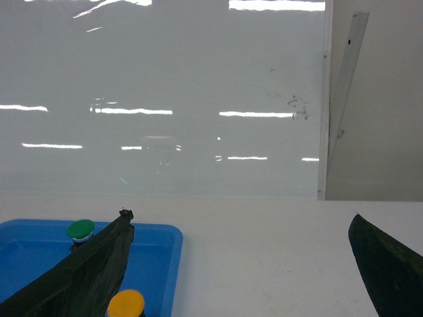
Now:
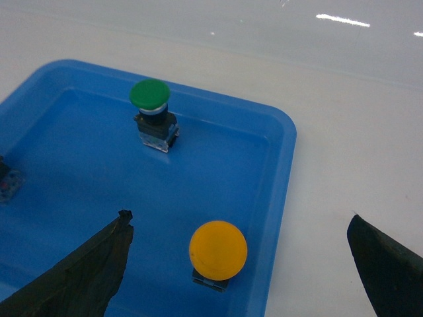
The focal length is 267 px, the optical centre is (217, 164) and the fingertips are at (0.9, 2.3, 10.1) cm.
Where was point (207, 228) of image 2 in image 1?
[119, 295]
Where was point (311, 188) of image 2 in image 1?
[199, 272]
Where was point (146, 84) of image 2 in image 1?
[78, 222]
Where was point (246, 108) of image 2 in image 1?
[149, 228]
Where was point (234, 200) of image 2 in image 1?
[145, 292]
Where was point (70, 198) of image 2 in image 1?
out of view
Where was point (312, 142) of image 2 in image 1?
[198, 243]
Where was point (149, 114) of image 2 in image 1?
[81, 241]
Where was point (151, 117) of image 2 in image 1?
[81, 243]
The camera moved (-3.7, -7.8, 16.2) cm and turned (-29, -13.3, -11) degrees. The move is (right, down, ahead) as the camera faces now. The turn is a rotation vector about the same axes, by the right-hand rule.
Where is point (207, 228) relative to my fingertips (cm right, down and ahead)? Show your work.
In image 1: (119, 295)
Lens distortion: small
Without the rotation = (119, 295) rotated by (29, 13.3, 11) degrees = (183, 136)
Shift in y = 136 - 228 = -92 px
Pixels from centre = 136 - 164 = -28 px
Depth = (focal length * move down - pixels from centre * move ahead) / shift = (267 * (-7.8) - (-28) * 16.2) / (-92) = (-2082.6 - (-453.6)) / (-92) = -1629 / (-92) = 17.7 cm
Right of the camera = (x - centre x) * depth / focal length = (207 - 217) * 17.7 / 267 = -0.7 cm
Down from the camera = (y - centre y) * depth / focal length = (228 - 164) * 17.7 / 267 = 4.2 cm
Offset = (right, down, depth) - fingertips = (-0.7, 4.2, 17.7) - (0.9, 2.3, 10.1) = (-1.6, 1.9, 7.6) cm
If I closed now, would that point be between the fingertips? no
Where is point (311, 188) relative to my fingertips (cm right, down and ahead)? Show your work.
In image 1: (199, 272)
Lens distortion: small
Without the rotation = (199, 272) rotated by (29, 13.3, 11) degrees = (255, 133)
Shift in x = 255 - 311 = -56 px
Pixels from centre = 255 - 217 = 38 px
Depth = (focal length * move right - pixels from centre * move ahead) / shift = (267 * (-3.7) - 38 * 16.2) / (-56) = (-987.9 - 615.6) / (-56) = -1603.5 / (-56) = 28.6 cm
Right of the camera = (x - centre x) * depth / focal length = (311 - 217) * 28.6 / 267 = 10.1 cm
Down from the camera = (y - centre y) * depth / focal length = (188 - 164) * 28.6 / 267 = 2.6 cm
Offset = (right, down, depth) - fingertips = (10.1, 2.6, 28.6) - (0.9, 2.3, 10.1) = (9.2, 0.3, 18.5) cm
If I closed now, would that point be between the fingertips? no
